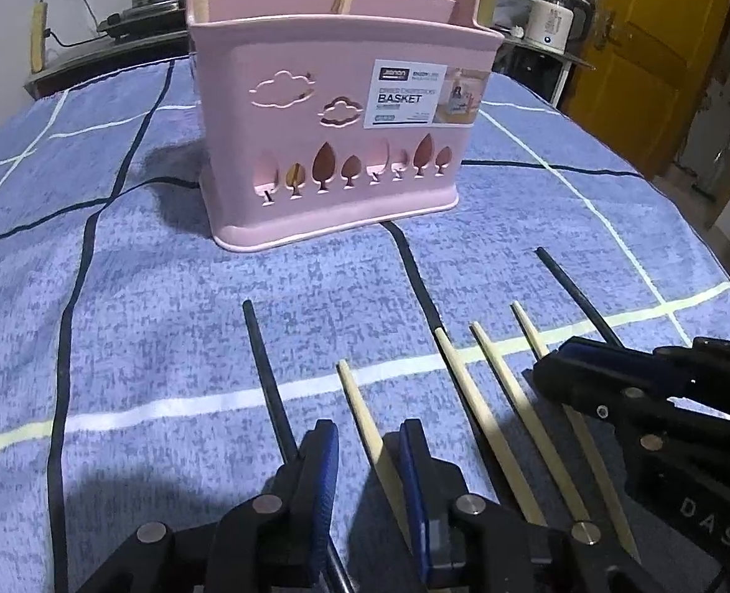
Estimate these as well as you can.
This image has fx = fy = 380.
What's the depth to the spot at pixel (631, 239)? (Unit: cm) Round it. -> 24
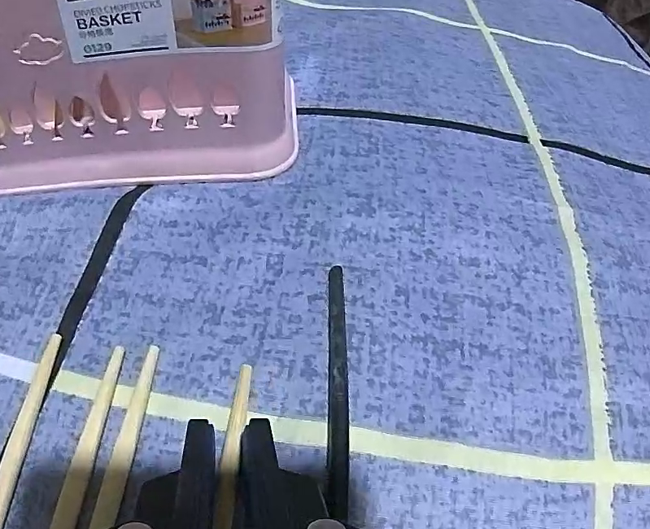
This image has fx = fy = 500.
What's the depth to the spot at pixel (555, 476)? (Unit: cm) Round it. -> 12
